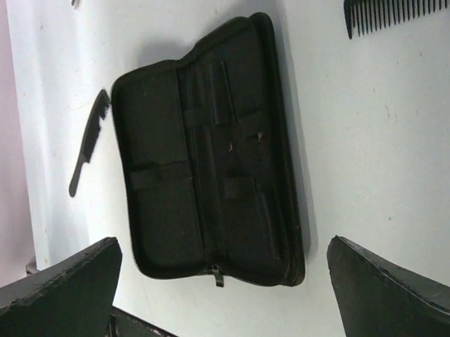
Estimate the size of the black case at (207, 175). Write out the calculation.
Actual size ≈ 23.1 cm
Edges: (190, 52), (222, 284)
Size in the image = √((222 − 190)² + (284 − 52)²) = 234 px
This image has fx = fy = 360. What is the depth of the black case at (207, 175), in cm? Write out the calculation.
Distance = focal length × actual size ÷ size in the image = 360 × 23.1 ÷ 234 = 35.5 cm
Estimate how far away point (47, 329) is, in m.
0.087
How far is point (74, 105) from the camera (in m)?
0.549
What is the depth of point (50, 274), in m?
0.098
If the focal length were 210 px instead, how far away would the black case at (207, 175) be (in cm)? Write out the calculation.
Distance = focal length × actual size ÷ size in the image = 210 × 23.1 ÷ 234 = 20.7 cm
